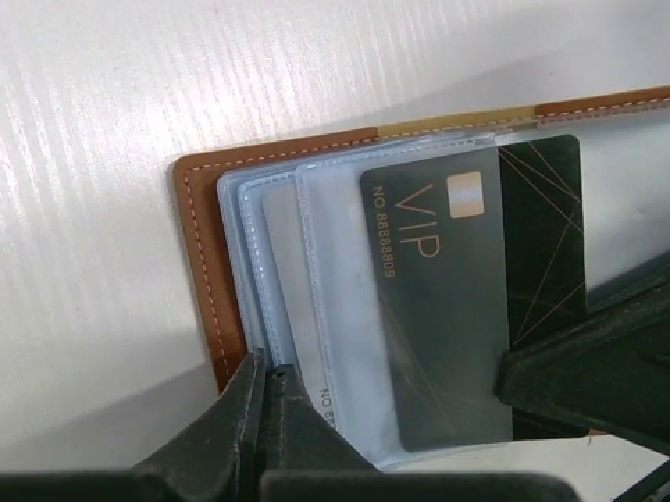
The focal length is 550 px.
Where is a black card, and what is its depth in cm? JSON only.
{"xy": [477, 231], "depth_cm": 14.0}
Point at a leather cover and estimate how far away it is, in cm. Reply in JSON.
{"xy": [199, 170], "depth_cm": 14.0}
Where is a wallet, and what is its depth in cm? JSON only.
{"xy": [659, 148], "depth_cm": 13.0}
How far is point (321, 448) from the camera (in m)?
0.086
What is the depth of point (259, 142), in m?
0.150
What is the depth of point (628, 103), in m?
0.139
